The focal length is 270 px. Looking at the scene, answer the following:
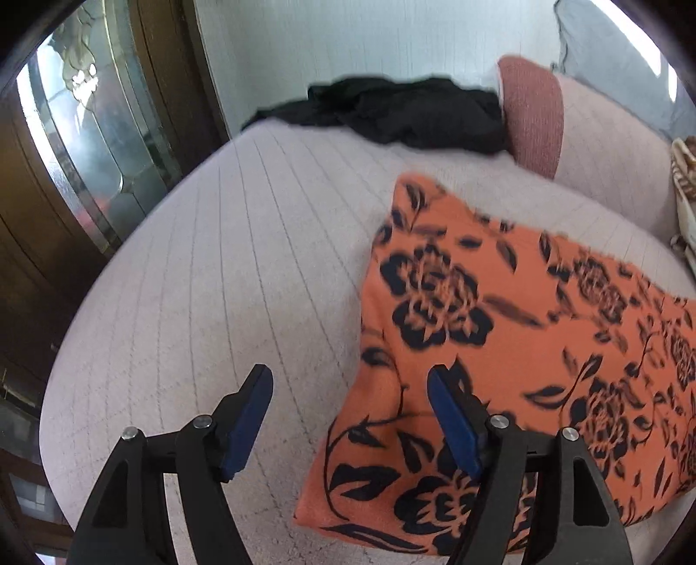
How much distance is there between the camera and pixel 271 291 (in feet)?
0.678

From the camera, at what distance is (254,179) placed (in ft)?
1.070

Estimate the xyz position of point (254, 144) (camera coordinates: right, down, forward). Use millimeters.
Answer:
(-165, -275, 405)

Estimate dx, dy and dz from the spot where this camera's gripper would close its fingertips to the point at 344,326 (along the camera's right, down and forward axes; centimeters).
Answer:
(-0.1, -1.5, 5.2)

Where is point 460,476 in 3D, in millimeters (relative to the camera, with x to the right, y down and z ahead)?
(53, 84, 97)

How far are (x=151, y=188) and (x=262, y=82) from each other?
0.491 metres

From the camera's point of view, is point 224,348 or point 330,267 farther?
point 330,267

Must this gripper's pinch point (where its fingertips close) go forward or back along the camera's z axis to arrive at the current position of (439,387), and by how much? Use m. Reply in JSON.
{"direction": "back", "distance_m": 0.034}

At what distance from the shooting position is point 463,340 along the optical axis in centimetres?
14.3

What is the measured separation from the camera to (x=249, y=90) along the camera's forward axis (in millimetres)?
675

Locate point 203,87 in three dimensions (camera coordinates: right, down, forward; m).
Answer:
(-0.431, -0.634, 0.535)

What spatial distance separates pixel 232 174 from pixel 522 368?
41.7 cm

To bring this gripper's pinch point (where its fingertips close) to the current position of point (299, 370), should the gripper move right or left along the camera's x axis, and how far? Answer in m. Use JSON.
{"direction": "left", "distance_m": 0.030}

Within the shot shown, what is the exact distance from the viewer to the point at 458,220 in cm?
19.2

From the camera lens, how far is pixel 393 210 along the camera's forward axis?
0.650ft

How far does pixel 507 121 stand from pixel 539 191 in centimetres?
17.1

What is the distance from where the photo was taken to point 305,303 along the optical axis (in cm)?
19.7

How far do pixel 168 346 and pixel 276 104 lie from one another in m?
0.861

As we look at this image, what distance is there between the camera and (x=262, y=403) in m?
0.097

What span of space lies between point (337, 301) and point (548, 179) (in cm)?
42.2

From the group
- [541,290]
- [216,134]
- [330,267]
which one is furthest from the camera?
[216,134]

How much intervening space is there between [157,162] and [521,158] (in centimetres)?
86.0

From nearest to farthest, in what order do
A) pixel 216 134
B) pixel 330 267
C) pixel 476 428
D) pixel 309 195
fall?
1. pixel 476 428
2. pixel 330 267
3. pixel 309 195
4. pixel 216 134

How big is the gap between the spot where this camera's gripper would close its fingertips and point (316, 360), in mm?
43

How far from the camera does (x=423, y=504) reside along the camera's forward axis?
92 millimetres

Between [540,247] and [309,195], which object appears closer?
[540,247]

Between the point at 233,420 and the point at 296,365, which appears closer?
the point at 233,420
